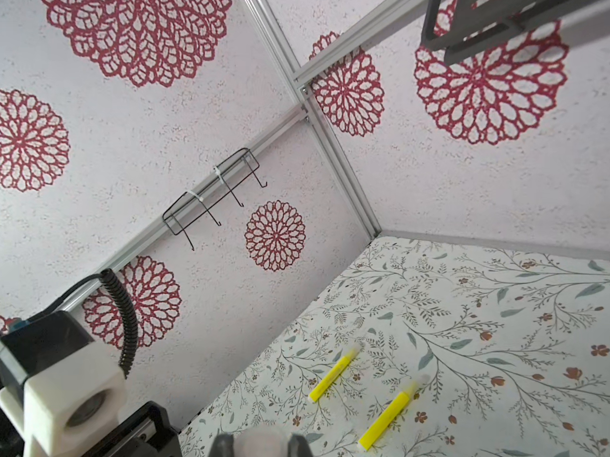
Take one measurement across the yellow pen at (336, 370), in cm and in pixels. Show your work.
True span ~ 12.9 cm
Edges: (311, 399), (358, 345)
Apparent span = sqrt((358 - 311)**2 + (399 - 345)**2) = 72 px
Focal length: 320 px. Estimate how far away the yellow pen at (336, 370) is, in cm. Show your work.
Depth = focal length * true span / apparent span = 320 * 12.9 / 72 = 57.3 cm
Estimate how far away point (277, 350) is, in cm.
75.8
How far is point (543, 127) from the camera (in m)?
0.450
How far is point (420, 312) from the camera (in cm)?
57.9
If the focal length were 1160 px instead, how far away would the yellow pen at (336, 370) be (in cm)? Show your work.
Depth = focal length * true span / apparent span = 1160 * 12.9 / 72 = 207.8 cm
